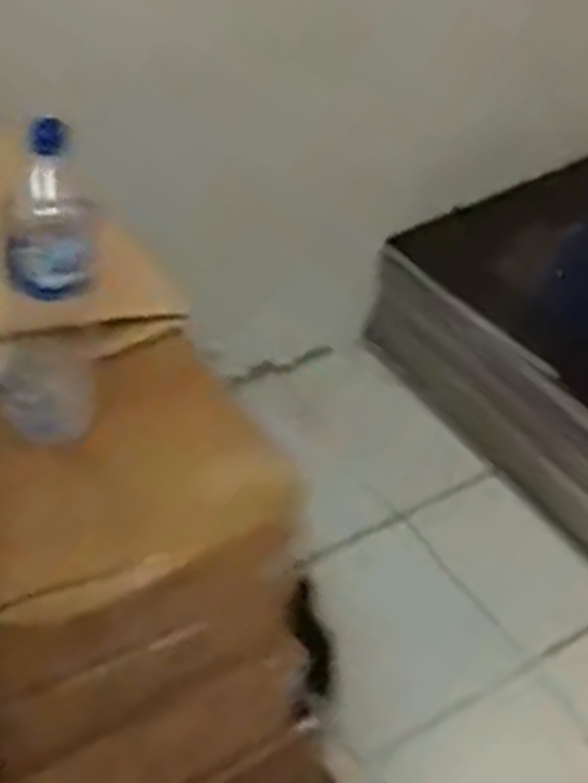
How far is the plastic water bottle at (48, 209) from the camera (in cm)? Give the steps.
Edge pixels: (49, 116), (48, 303)
Real span ≈ 15.2 cm
Span in pixels = sqrt((49 - 48)^2 + (303 - 116)^2) = 187 px
Focal length ≈ 1120 px
Distance = focal length * real span / span in pixels = 1120 * 15.2 / 187 = 91.0 cm
